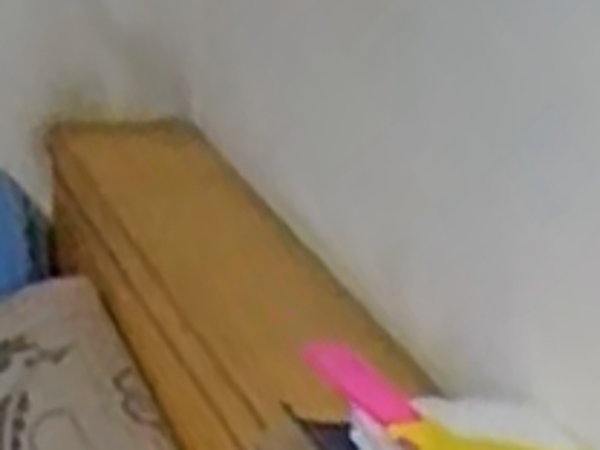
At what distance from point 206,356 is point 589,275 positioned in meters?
0.371

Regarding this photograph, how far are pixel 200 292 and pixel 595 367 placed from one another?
431 mm

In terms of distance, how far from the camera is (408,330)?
1359 mm

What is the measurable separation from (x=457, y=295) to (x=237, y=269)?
23.6 centimetres

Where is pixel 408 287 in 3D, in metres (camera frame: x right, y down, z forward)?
(0.087, 0.050, 1.348)

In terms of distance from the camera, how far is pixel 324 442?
1.089m

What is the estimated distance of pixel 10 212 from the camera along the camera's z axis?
163.5 centimetres

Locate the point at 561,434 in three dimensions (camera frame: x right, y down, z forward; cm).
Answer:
(17.0, 13.6, 109.0)

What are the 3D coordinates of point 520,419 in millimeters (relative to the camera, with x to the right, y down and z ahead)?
(145, 128, 1101)

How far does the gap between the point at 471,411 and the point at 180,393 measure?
0.368 m

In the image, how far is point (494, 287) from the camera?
1238mm

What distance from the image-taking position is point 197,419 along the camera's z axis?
4.554 ft

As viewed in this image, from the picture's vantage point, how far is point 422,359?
1346mm

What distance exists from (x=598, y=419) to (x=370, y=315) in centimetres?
30.1

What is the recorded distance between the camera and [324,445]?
109.0 cm

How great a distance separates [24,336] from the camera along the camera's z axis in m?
1.473

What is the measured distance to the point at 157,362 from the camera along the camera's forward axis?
4.714 feet
